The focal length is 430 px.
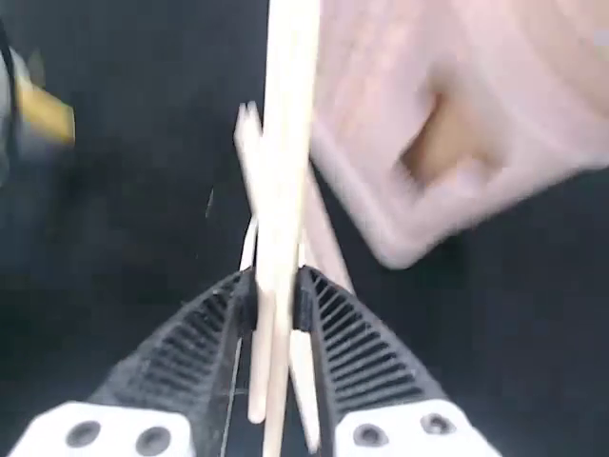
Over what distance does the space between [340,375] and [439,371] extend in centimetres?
21.0

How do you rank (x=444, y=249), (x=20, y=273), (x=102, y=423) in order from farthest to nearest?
(x=444, y=249), (x=20, y=273), (x=102, y=423)

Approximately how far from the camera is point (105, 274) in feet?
0.827

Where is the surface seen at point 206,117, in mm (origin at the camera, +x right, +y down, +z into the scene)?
(-62, -70, 290)

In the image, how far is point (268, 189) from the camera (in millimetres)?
117

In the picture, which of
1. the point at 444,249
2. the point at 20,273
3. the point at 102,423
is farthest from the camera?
the point at 444,249

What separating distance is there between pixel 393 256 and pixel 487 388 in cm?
10.1

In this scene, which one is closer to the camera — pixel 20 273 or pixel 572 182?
pixel 20 273

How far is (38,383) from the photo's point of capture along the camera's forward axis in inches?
9.10

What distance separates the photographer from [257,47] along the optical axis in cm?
31.3

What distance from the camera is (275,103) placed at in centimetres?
11.0

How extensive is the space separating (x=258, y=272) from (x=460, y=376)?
0.205 metres

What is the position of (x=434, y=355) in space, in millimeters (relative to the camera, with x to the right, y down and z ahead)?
(85, 84, 274)

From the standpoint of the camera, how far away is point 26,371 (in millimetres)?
232

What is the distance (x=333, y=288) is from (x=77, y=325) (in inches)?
7.39

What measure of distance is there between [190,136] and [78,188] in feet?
0.246

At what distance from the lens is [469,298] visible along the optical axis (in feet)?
0.948

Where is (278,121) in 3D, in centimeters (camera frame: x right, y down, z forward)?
(-0.5, -2.6, 11.1)

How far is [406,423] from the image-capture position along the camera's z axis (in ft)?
0.248

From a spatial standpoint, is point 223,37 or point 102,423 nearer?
point 102,423

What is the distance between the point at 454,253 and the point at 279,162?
0.216 metres

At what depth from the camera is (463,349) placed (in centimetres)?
27.9
